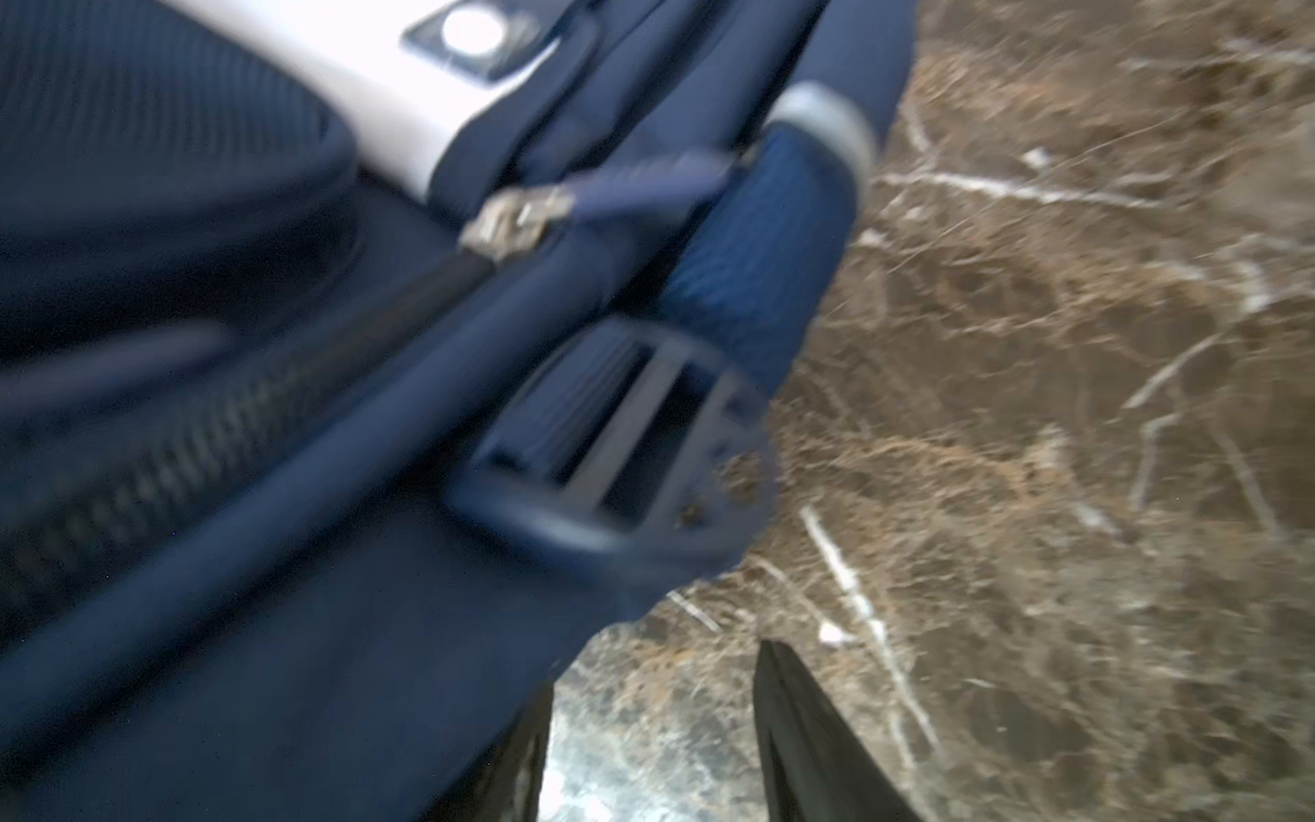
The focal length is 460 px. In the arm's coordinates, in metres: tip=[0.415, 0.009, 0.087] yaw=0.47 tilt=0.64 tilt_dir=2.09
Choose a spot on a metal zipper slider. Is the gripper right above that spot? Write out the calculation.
Metal zipper slider: at (516, 217)
Spot straight below the gripper: (663, 597)
Offset right in the image ~ -0.021 m
Offset up in the image ~ 0.075 m
Image right, in the arm's axes = (cos(yaw), sin(yaw)) = (cos(0.47), sin(0.47)) = (0.892, 0.453)
Image up, in the arm's axes = (-sin(yaw), cos(yaw)) = (-0.453, 0.892)
Move = offset right * image right + offset up * image up = -0.021 * (0.892, 0.453) + 0.075 * (-0.453, 0.892) = (-0.053, 0.057) m
New position = tip + move = (0.415, 0.009) + (-0.053, 0.057) = (0.362, 0.066) m
Length of the move = sqrt((-0.053)**2 + 0.057**2) = 0.078 m
Lined up (within 0.02 m)? 0.078 >= 0.02, so no
